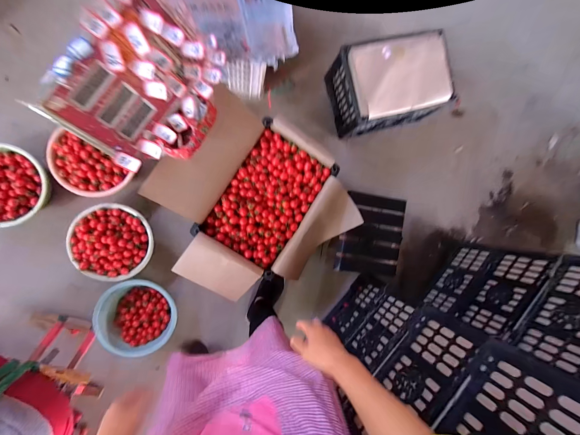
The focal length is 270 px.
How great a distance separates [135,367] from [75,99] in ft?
3.342

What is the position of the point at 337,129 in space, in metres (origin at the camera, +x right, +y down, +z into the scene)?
(0.201, -0.374, 1.133)

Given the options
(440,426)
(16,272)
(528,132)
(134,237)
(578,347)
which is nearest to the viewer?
(440,426)

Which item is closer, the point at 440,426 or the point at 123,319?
the point at 440,426

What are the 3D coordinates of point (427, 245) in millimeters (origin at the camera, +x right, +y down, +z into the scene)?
(625, 128, 1212)

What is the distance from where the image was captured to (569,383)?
1.415 feet

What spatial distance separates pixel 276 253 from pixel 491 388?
0.574 metres

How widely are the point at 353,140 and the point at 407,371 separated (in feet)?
2.784

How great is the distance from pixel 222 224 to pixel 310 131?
54.3 centimetres

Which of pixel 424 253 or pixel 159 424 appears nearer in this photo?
pixel 159 424

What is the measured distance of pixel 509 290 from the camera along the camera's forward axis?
0.909 metres

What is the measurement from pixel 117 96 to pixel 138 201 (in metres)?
0.639

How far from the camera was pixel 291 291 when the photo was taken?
45.03 inches

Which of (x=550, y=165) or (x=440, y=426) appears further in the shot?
(x=550, y=165)

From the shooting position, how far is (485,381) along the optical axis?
52.8 cm

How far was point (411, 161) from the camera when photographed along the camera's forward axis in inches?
47.14

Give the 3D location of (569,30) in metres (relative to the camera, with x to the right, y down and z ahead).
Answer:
(1.183, -0.790, 1.130)

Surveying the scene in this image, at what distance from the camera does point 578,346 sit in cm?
67.2

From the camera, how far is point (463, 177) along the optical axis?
4.082ft

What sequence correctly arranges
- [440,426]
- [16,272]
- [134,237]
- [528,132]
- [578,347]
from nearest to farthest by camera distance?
[440,426] → [578,347] → [134,237] → [16,272] → [528,132]

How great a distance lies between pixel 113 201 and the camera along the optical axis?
930 mm

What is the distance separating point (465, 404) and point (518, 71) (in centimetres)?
143.6

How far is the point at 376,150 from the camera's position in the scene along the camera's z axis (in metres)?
1.145
